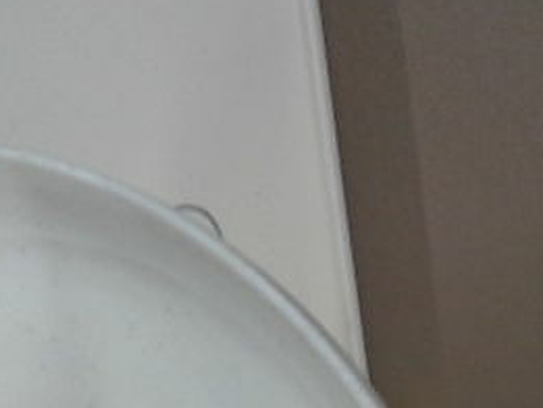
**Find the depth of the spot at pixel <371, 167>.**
0.242 metres

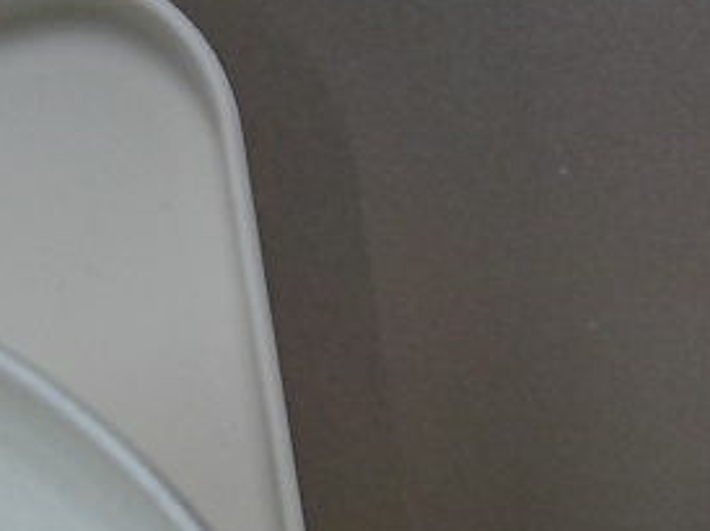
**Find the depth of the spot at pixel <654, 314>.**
0.209 metres

